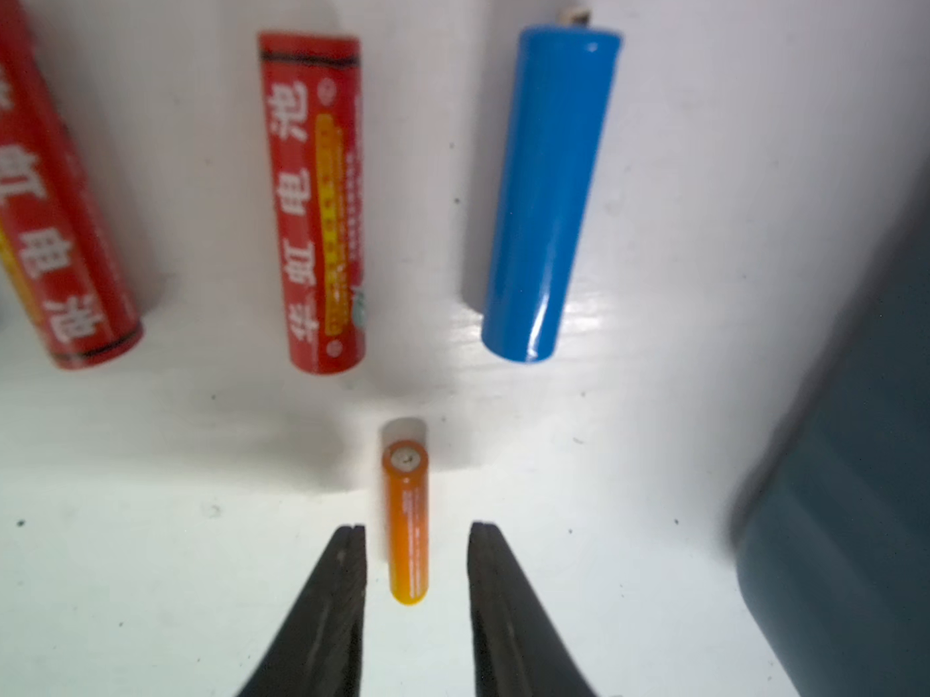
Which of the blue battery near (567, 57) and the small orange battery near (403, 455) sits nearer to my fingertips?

the small orange battery

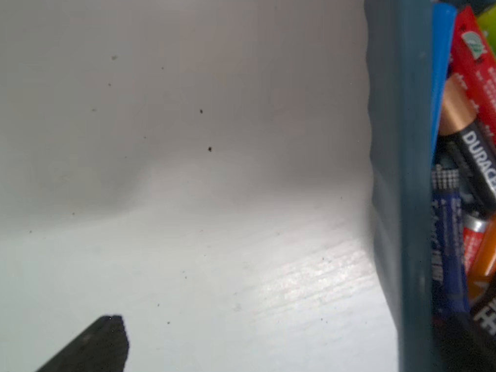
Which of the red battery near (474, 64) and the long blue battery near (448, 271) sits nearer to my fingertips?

the long blue battery

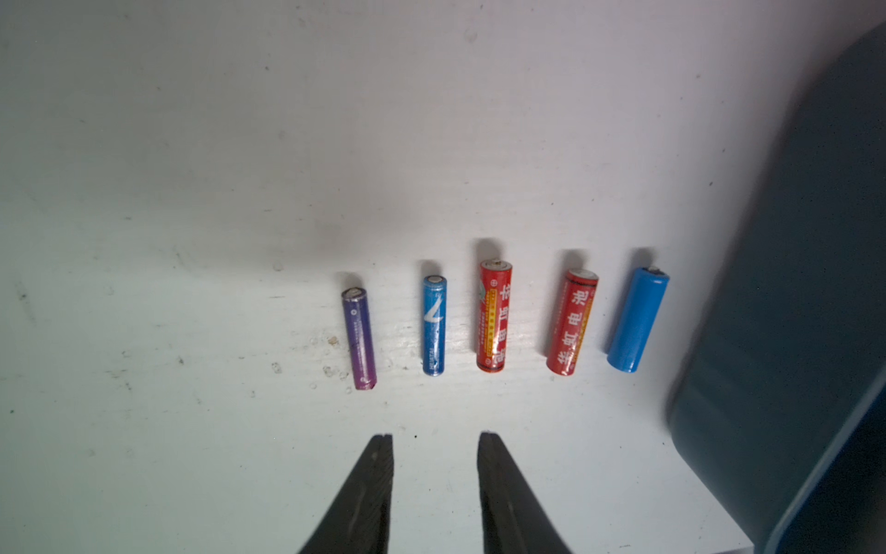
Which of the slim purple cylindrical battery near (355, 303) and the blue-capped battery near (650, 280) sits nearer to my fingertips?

the slim purple cylindrical battery

